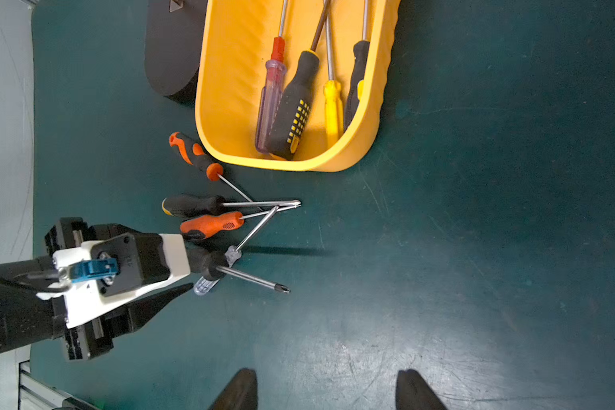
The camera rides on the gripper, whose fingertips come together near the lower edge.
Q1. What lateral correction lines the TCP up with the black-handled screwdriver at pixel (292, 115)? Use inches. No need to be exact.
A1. 1 in to the left to line up with the black-handled screwdriver at pixel (292, 115).

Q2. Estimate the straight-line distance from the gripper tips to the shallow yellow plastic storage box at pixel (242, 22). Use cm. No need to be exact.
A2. It measures 30 cm.

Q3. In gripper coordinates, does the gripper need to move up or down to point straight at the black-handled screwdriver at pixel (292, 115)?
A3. In gripper coordinates, the vertical direction toward the black-handled screwdriver at pixel (292, 115) is up.

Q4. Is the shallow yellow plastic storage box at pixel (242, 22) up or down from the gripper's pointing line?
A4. In the gripper frame, the vertical direction toward the shallow yellow plastic storage box at pixel (242, 22) is up.

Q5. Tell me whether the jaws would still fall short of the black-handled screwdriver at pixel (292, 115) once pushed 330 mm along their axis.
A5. no

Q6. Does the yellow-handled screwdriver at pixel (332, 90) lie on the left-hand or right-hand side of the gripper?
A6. Going by the photo, right.

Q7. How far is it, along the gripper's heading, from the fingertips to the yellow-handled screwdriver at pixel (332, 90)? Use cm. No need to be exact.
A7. 21 cm.

